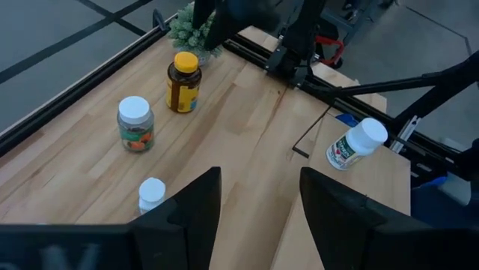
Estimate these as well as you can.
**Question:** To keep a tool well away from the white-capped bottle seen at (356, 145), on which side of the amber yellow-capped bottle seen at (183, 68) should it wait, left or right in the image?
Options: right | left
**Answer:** left

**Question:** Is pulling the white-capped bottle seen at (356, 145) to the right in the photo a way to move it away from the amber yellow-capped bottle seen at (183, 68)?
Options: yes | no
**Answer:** yes

